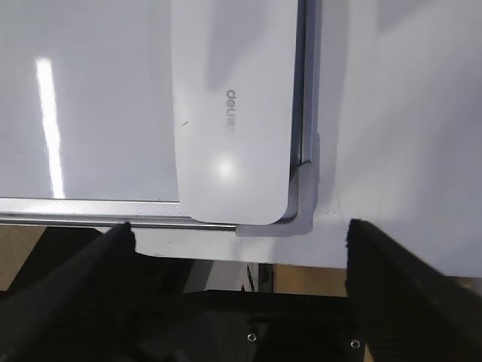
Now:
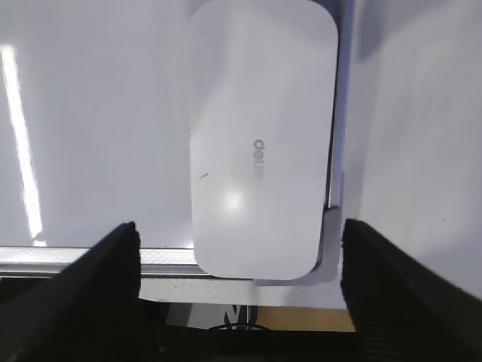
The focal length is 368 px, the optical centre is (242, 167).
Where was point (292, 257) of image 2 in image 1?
[265, 202]
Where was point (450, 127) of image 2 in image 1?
[416, 90]
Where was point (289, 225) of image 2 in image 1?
[261, 170]
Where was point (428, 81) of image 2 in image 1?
[393, 46]
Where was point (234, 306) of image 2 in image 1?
[223, 263]
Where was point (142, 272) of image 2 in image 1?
[137, 222]
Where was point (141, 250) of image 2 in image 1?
[137, 203]
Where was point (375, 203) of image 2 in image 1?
[349, 162]
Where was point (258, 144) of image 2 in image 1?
[230, 94]
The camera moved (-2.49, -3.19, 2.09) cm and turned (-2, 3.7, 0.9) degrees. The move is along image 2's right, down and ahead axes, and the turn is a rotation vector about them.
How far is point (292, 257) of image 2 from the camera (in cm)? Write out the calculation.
In image 1: (265, 202)
Lens distortion: small
Corrected for the turn = (265, 202) rotated by (2, -3.7, -0.9) degrees = (242, 189)
Shift in y = 189 - 257 = -68 px
Pixels from centre = 189 - 167 = 22 px
Depth = (focal length * move down - pixels from centre * move ahead) / shift = (368 * (-3.19) - 22 * 2.09) / (-68) = (-1173.92 - 45.98) / (-68) = -1219.9 / (-68) = 17.9 cm
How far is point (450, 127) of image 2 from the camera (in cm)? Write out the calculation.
In image 1: (416, 90)
Lens distortion: small
Corrected for the turn = (416, 90) rotated by (2, -3.7, -0.9) degrees = (388, 76)
Shift in x = 388 - 450 = -62 px
Pixels from centre = 388 - 242 = 146 px
Depth = (focal length * move right - pixels from centre * move ahead) / shift = (368 * (-2.49) - 146 * 2.09) / (-62) = (-916.32 - 305.14) / (-62) = -1221.46 / (-62) = 19.7 cm
